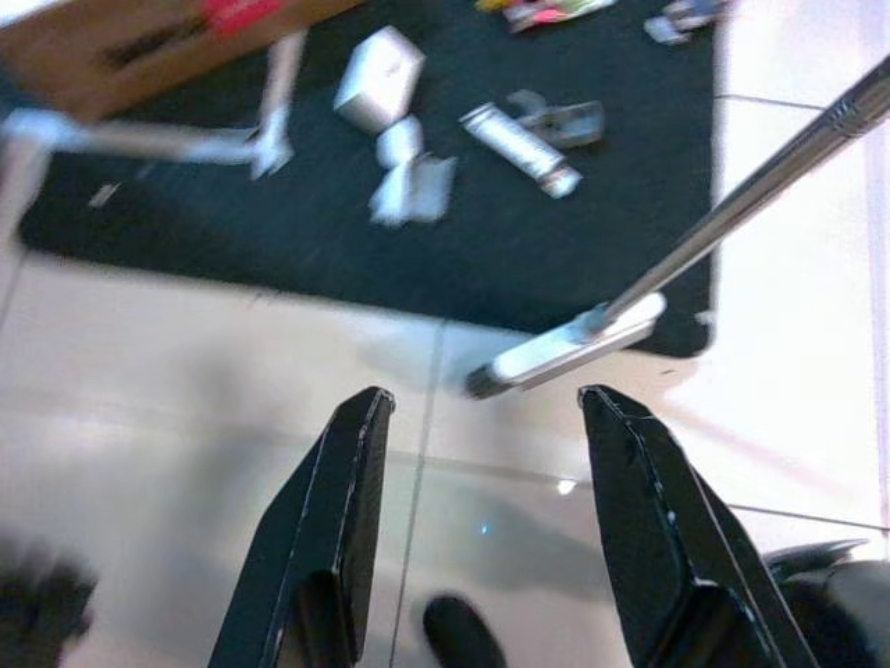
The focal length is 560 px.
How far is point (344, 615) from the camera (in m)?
0.070
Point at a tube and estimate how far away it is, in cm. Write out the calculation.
Position in the image: (522, 148)
Edge pixels: (473, 111), (573, 188)
Size in the image = sqrt((573 - 473)**2 + (188 - 111)**2) = 126 px
Real size ~ 18.1 cm
Distance = focal length * real size / size in the image = 560 * 18.1 / 126 = 80.4 cm
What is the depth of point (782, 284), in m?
0.761
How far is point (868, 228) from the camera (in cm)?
78.0
